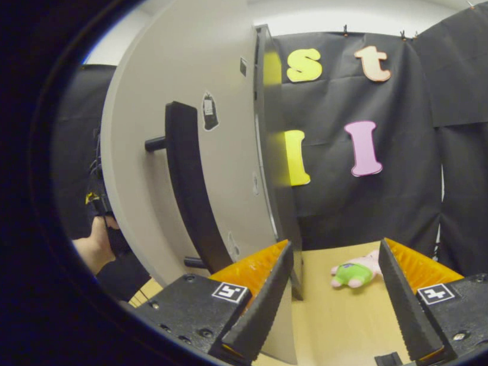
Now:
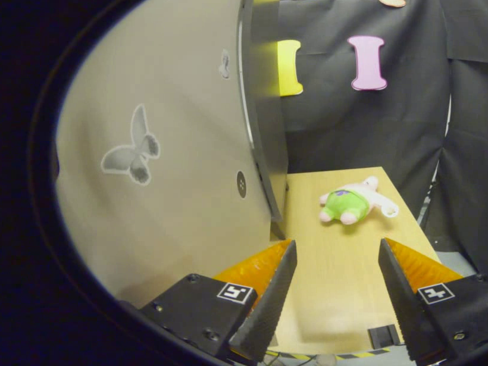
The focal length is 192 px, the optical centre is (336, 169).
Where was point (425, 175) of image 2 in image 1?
[429, 238]
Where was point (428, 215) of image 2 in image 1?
hidden
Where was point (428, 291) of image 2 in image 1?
on the gripper
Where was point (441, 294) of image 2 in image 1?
on the gripper
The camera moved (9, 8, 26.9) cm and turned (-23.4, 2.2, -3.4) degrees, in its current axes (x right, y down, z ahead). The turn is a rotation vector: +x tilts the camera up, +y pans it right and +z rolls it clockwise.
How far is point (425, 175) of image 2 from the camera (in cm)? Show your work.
Same point in image 1: (429, 238)
Lens distortion: too large to triangulate
Depth ≈ 118.1 cm
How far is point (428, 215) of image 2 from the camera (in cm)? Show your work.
Same point in image 1: hidden, so can't triangulate
Depth ≈ 128.4 cm
